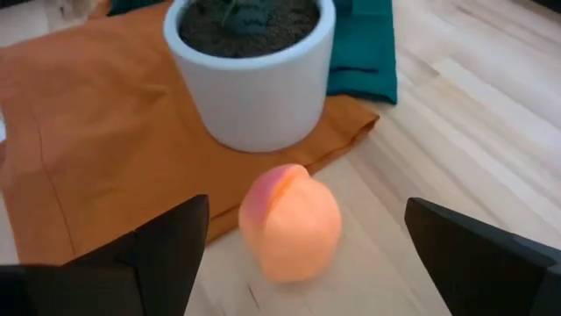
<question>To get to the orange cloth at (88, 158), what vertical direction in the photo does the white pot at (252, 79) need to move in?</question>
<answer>down</answer>
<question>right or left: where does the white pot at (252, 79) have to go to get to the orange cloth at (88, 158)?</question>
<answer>left</answer>
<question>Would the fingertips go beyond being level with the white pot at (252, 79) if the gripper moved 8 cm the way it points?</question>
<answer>yes</answer>
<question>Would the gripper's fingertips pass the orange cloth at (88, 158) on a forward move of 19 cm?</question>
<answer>yes</answer>
